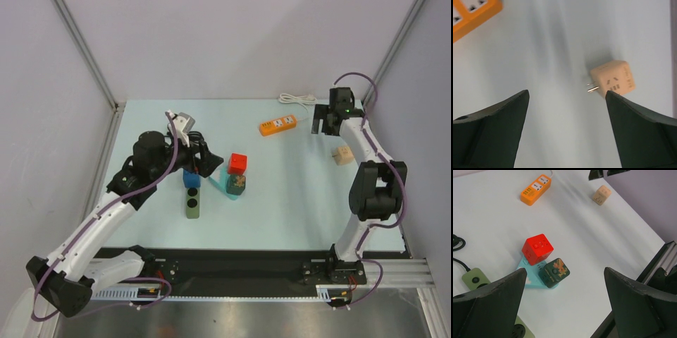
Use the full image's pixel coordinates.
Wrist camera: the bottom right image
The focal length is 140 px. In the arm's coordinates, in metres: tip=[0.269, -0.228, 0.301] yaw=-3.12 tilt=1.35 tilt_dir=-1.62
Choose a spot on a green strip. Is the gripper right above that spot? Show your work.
Green strip: pixel (474, 279)
Where the gripper would land: (538, 303)
Gap right in the picture ≈ -0.170 m
Gap up in the picture ≈ 0.049 m
Picture right, in the arm's axes = (cos(yaw), sin(yaw)) = (cos(-3.12), sin(-3.12)) = (-1.000, -0.022)
Picture up, in the arm's axes = (-sin(yaw), cos(yaw)) = (0.022, -1.000)
Move = gap right · picture right + gap up · picture up = -0.170 · (-1.000, -0.022) + 0.049 · (0.022, -1.000) = (0.171, -0.045) m
Goal = tip + move = (0.269, -0.228) + (0.171, -0.045) = (0.440, -0.273) m
Length of the move = √(0.171² + (-0.045)²) = 0.177 m
Lined up (within 0.02 m)? 0.177 ≥ 0.02, so no
